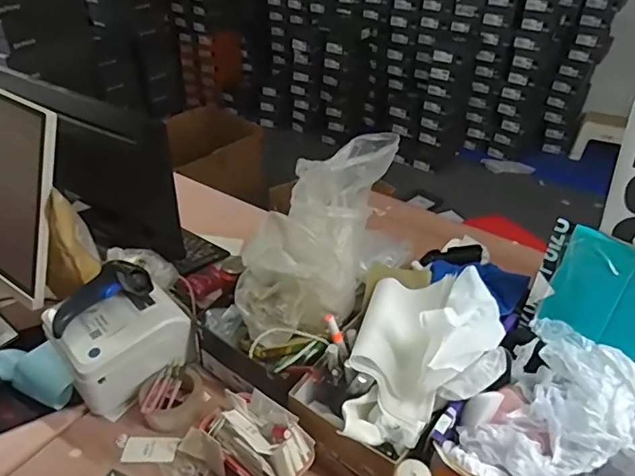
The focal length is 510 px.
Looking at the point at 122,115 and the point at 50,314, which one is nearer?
the point at 50,314

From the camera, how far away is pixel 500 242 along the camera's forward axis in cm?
120.6

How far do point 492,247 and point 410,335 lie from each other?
48.8 cm

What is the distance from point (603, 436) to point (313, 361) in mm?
395

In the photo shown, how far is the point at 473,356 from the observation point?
2.217ft

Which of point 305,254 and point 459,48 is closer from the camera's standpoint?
point 305,254

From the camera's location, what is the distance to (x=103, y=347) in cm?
78.7

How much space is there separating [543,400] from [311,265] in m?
0.365

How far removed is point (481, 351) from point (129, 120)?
2.447 feet

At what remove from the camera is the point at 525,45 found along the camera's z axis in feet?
8.557

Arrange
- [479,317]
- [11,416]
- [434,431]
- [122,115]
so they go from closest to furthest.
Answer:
[434,431] < [479,317] < [11,416] < [122,115]

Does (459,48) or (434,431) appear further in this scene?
(459,48)

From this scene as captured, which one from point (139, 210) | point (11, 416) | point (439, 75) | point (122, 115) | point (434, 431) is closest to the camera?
point (434, 431)

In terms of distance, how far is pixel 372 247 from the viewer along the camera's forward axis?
0.970 metres

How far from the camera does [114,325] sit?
32.15 inches

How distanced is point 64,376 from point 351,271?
49.4 centimetres

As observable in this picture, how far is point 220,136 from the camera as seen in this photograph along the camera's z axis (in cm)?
203.3

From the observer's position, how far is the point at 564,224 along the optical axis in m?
0.723

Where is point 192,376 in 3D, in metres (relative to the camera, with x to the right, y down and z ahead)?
(-0.206, 0.228, 0.840)

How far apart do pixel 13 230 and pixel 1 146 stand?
12.56 inches

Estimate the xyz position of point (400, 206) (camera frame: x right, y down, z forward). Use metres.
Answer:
(0.218, -0.084, 1.343)

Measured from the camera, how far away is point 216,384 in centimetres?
86.7

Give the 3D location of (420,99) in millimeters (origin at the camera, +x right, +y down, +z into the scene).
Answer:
(558, -755, 2782)
